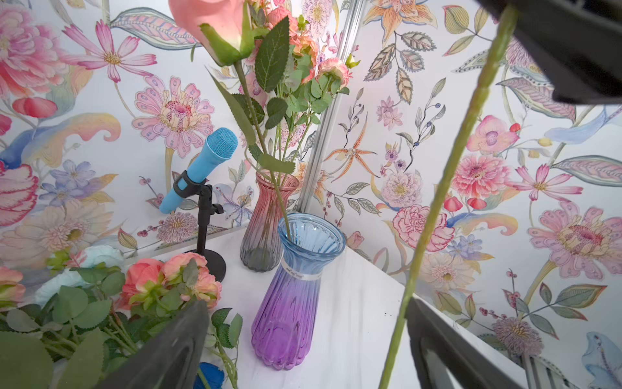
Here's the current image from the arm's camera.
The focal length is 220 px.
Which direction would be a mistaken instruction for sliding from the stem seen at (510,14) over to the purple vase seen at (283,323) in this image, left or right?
right

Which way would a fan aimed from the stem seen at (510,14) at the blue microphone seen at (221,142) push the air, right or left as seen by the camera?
left

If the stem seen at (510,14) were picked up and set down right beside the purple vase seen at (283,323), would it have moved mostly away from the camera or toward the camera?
away from the camera

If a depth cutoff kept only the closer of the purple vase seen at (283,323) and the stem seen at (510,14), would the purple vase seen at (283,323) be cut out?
yes

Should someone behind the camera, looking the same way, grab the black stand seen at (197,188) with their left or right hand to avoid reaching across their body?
left

